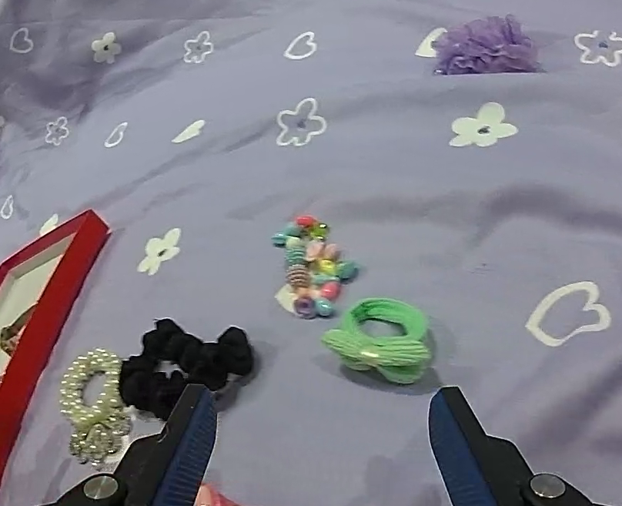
Estimate depth: the point at (x=515, y=350).
174 mm
Ranking the point at (x=229, y=456) and the point at (x=178, y=81) by distance from the camera, which comes out farther?
the point at (x=178, y=81)
From the camera, how far is the point at (x=450, y=333)?
198 mm
So how far away from us is the point at (x=121, y=237) in this picture?
405 mm
Tell me how far into the scene the point at (x=345, y=413) sits, measured from the camera.
192 mm
Could you estimate how far the point at (x=606, y=437) is from the camera?
129 mm
Distance of the point at (x=450, y=333) relative to the point at (x=178, y=81)?
461 mm
